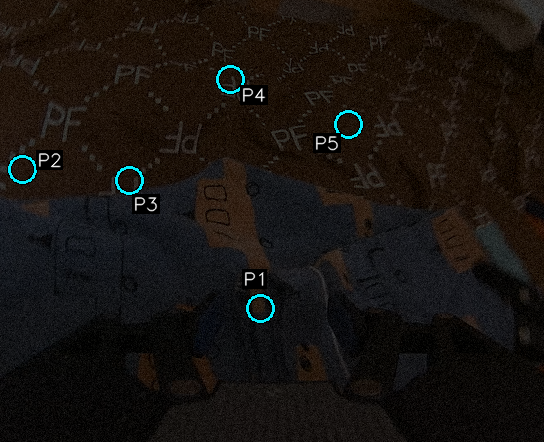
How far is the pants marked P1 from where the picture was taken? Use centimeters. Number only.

16.2

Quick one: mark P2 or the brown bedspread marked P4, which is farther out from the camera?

brown bedspread marked P4

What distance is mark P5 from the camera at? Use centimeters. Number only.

27.5

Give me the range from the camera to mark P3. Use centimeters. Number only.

20.5

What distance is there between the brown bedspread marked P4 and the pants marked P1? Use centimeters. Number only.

20.7

